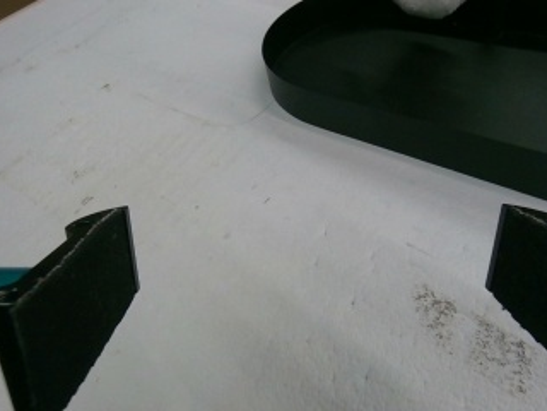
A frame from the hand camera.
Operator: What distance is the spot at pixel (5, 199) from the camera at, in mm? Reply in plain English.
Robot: The camera is separated from the spot at pixel (5, 199) by 270 millimetres.
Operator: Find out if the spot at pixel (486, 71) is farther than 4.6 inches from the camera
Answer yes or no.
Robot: Yes.
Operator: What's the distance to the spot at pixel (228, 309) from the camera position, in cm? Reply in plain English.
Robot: The depth of the spot at pixel (228, 309) is 18.6 centimetres.
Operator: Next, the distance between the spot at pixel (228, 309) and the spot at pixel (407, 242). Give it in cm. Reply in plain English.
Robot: Measured in 3D, the distance from the spot at pixel (228, 309) to the spot at pixel (407, 242) is 9.7 centimetres.
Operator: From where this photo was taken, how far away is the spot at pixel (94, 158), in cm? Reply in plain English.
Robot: Relative to the camera, the spot at pixel (94, 158) sits at a depth of 28.0 centimetres.
